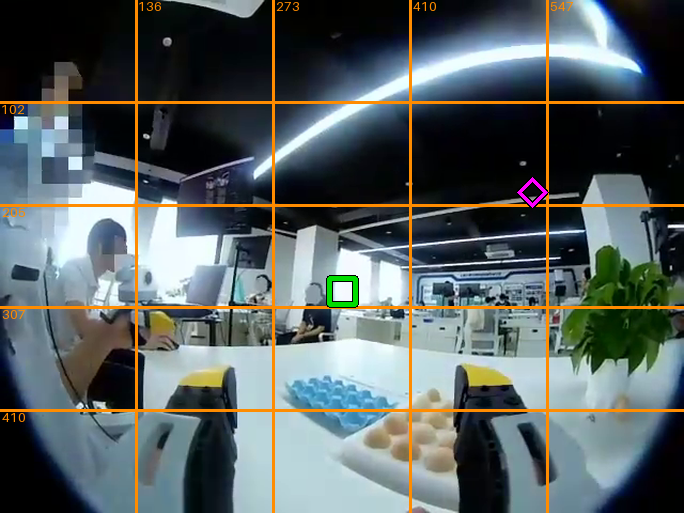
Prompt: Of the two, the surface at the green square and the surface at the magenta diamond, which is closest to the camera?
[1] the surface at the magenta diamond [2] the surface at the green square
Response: 1

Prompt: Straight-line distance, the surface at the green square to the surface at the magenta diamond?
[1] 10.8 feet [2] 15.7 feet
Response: 2

